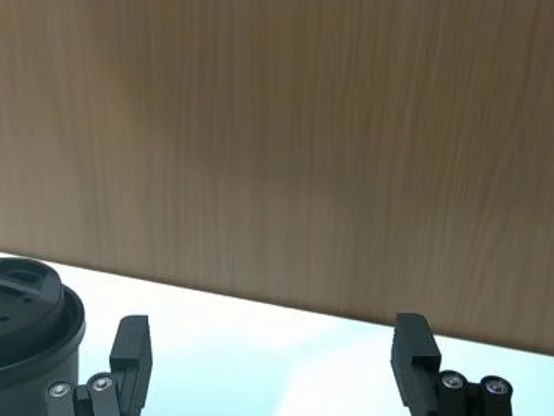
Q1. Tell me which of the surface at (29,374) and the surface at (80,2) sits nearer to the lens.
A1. The surface at (29,374), it seems.

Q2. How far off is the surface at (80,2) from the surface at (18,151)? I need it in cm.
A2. About 14.6cm, straight-line.

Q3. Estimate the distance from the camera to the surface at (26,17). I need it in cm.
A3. That's 44.2cm.

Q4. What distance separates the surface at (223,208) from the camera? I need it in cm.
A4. Depth: 46.1cm.

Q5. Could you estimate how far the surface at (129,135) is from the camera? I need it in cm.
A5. It's about 45.8cm away.

